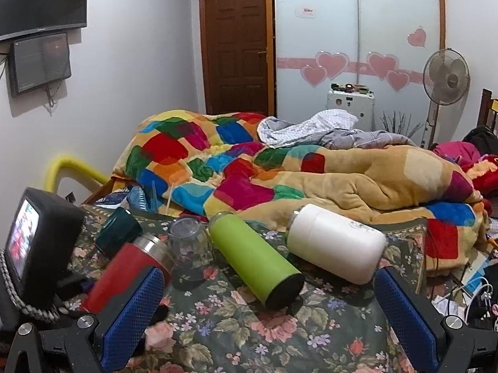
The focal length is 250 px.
In the depth comparison of the patchwork quilt near [274, 173] and the white flask near [336, 242], the closer one is the white flask.
The nearer to the camera, of the dark teal cup near [119, 228] and the green bottle near [258, 258], is the green bottle.
The depth of the red cup near [129, 267] is 198 mm.
Relative to the camera, the cloth near [258, 367] sits at a depth of 253 mm.
